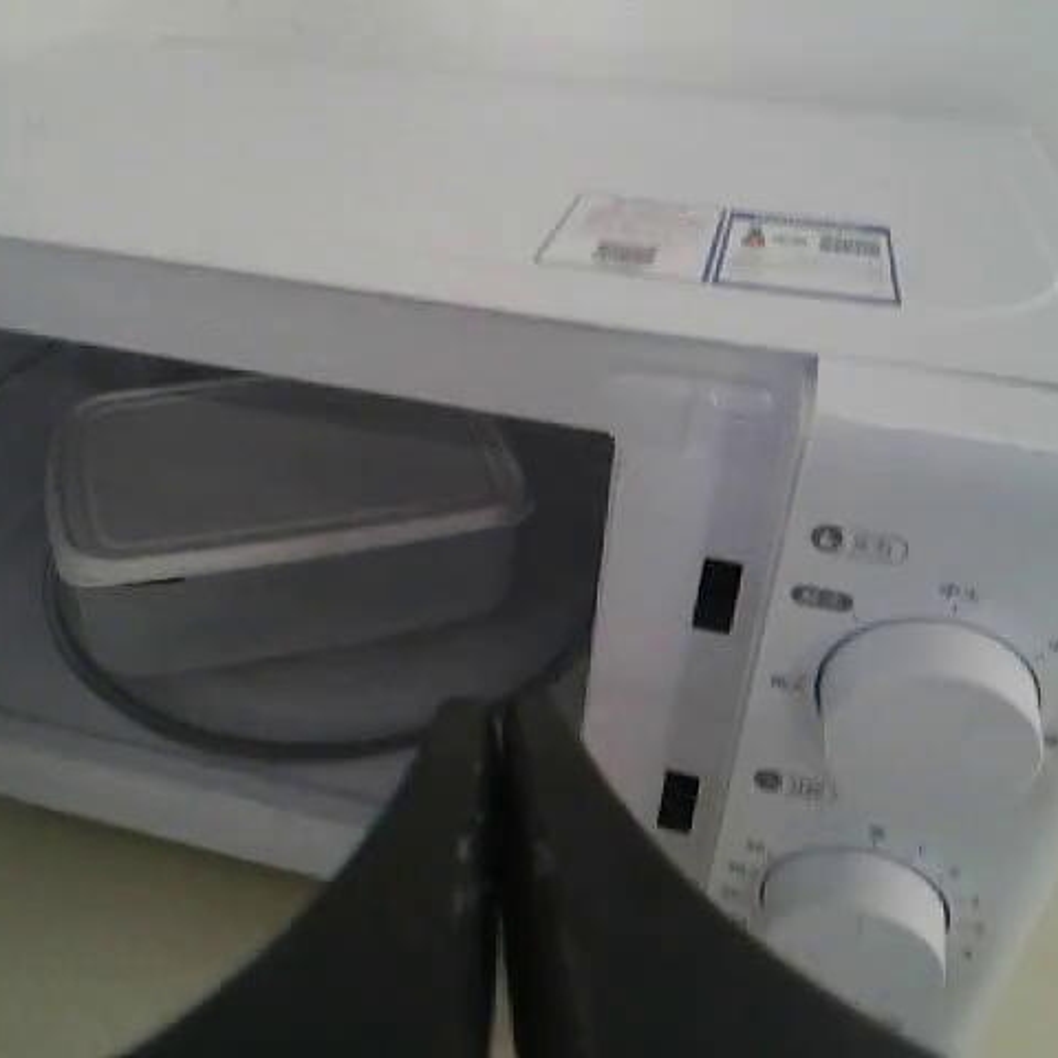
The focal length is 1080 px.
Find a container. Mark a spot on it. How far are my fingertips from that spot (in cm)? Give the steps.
Where the fingertips would meet: at (494, 770), depth ≈ 12.0 cm
Container: at (245, 519), depth ≈ 43.0 cm
Forward = object depth - fingertip depth = 43.0 - 12.0 = 31.0 cm
Right of the fingertips ≈ -10.0 cm
Down from the fingertips ≈ -1.7 cm
Straight-line distance = √(forward² + right² + down²) = √(31.0² + (-10.0)² + (-1.7)²) = 32.6 cm
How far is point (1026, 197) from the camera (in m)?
0.37
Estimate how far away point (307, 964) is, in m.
0.07
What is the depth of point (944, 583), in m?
0.23
